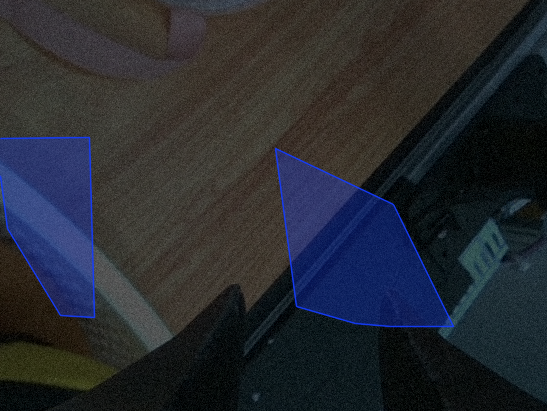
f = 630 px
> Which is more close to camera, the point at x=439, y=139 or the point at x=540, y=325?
The point at x=439, y=139.
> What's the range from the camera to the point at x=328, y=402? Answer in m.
0.445 meters.
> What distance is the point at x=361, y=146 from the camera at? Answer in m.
0.445 meters.
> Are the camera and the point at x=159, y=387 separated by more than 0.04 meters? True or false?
True.
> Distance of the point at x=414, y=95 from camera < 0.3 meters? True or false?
False.
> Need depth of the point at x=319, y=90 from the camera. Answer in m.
0.421 meters.
